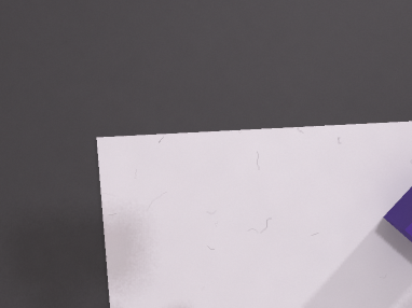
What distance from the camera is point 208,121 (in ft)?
0.830

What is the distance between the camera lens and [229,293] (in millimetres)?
260

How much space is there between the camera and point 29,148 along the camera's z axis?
9.99 inches

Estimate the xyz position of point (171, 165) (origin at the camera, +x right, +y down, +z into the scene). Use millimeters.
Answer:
(-18, 6, 254)

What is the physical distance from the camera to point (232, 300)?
0.260m

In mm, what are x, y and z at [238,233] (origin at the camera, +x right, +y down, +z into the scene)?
(17, 41, 257)

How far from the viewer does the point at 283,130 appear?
0.252 meters

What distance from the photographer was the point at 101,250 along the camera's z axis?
25.9 cm

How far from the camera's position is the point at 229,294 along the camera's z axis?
0.852 feet

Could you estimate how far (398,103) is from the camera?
0.828 ft

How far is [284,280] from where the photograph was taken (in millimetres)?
259
